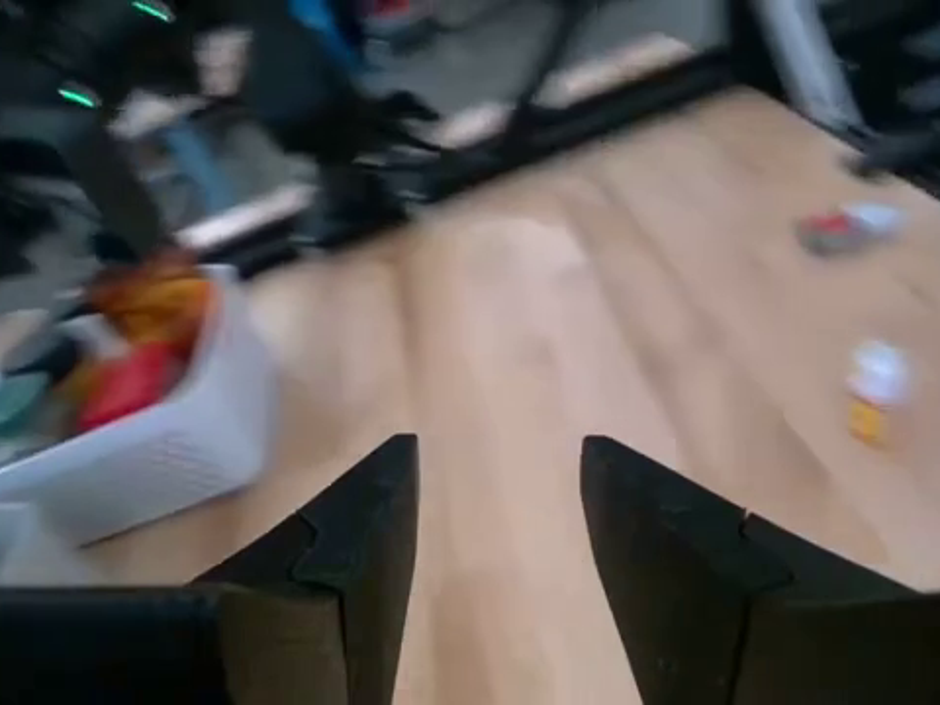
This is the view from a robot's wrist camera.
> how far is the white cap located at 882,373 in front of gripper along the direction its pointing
145 millimetres.
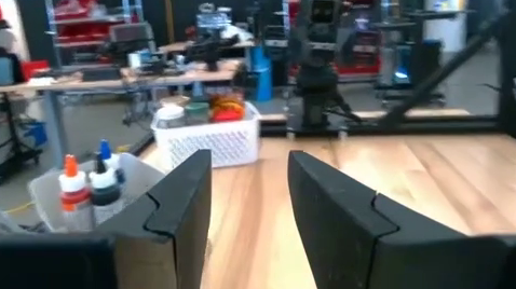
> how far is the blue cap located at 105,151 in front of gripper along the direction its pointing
308 millimetres.
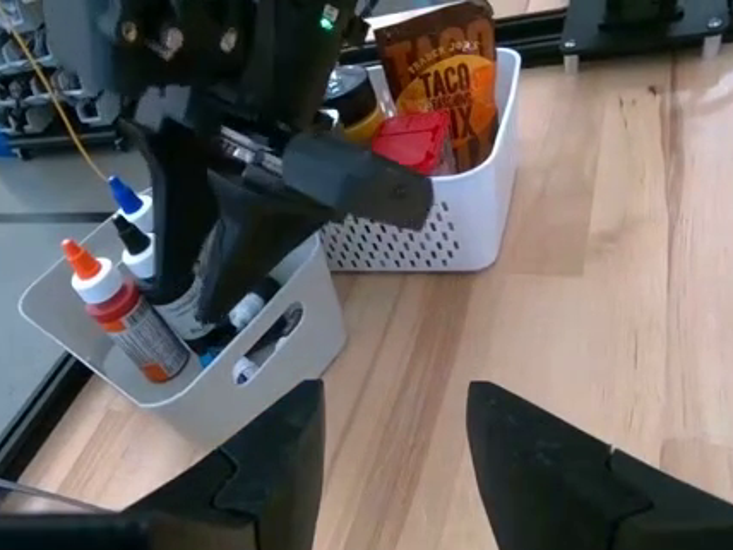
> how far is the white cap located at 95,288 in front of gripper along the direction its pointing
221 millimetres.
